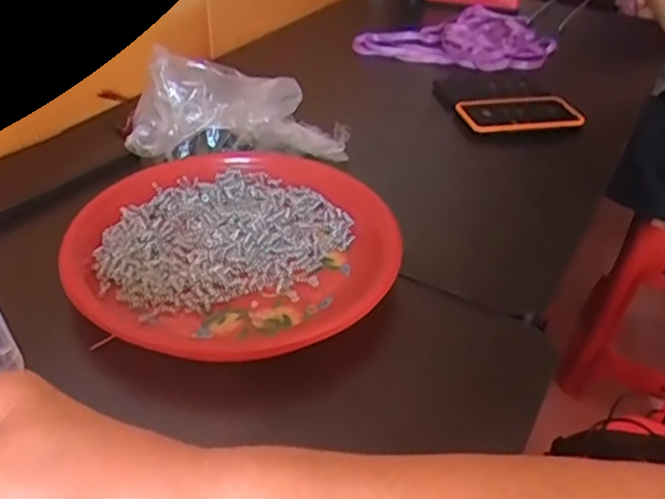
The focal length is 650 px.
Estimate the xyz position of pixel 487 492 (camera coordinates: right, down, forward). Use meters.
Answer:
(0.065, 0.102, 0.273)

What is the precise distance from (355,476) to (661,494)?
0.137 meters

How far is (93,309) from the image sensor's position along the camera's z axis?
0.414 meters

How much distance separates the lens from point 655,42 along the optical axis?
0.907 meters

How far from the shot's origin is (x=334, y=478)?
0.858ft

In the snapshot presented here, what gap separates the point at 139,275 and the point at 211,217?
0.087m

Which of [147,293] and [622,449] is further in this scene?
[622,449]

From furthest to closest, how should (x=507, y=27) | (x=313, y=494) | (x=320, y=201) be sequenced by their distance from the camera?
1. (x=507, y=27)
2. (x=320, y=201)
3. (x=313, y=494)

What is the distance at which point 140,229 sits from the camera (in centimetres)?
50.2

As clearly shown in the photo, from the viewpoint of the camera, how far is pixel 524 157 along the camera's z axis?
65.6cm

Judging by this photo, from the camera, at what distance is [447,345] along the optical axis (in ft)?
1.507

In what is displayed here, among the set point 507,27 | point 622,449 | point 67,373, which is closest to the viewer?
point 67,373

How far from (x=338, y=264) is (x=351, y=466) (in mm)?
237

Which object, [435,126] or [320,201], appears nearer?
[320,201]

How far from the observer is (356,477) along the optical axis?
265 millimetres

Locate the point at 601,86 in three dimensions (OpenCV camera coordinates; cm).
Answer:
(43.6, -26.4, 105.8)

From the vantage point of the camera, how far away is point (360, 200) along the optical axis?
1.740 ft

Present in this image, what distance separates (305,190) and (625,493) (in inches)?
13.85

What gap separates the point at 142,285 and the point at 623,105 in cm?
85.3

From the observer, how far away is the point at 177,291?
45.4 centimetres

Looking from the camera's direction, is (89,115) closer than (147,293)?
No

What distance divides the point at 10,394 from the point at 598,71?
3.403 feet

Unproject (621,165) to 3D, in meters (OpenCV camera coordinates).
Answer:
(0.483, -0.140, 1.091)
